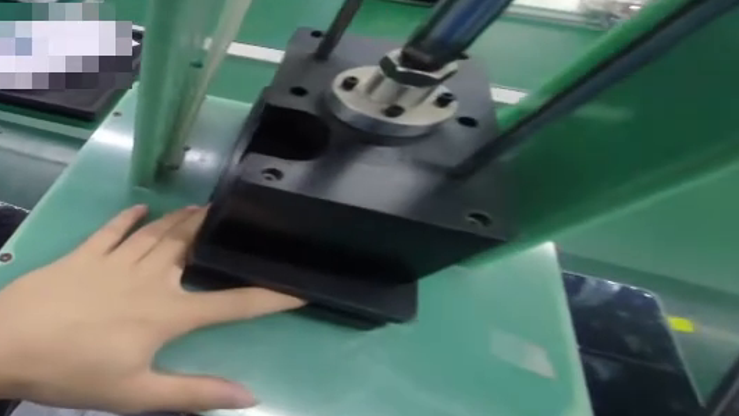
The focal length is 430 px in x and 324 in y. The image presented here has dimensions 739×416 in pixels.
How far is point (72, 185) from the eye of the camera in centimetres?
23.1

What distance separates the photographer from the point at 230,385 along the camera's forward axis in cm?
18.8

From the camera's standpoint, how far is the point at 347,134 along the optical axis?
0.206 metres

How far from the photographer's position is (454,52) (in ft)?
0.628

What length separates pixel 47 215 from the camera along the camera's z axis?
21.1cm

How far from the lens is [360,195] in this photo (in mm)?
183

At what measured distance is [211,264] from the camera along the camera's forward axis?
211mm

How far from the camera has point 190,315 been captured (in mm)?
191
